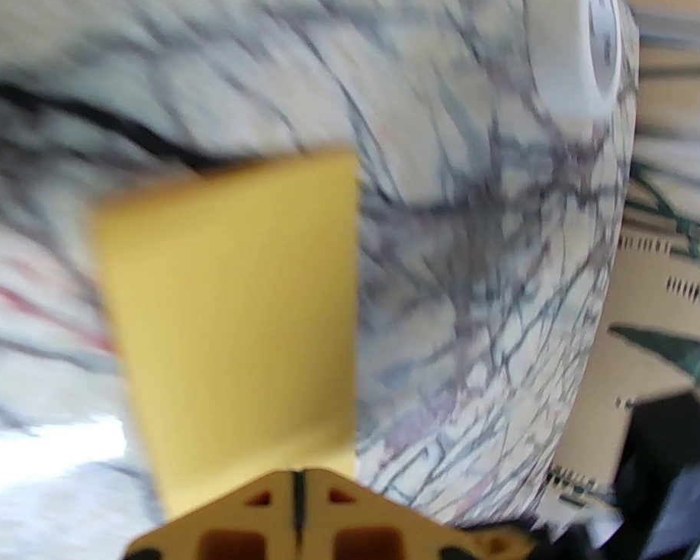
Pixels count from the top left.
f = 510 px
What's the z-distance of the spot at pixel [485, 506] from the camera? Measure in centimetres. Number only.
47.7
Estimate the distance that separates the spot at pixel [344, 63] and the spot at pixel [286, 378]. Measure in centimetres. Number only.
11.4
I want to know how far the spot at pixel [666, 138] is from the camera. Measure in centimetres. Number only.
57.5
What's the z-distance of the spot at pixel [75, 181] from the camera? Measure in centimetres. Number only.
10.9
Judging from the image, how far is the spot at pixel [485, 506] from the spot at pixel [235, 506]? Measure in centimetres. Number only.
47.7
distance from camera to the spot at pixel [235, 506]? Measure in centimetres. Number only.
7.5
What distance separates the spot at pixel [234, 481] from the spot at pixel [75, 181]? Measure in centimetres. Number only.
12.6
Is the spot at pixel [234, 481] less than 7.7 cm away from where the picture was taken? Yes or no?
No
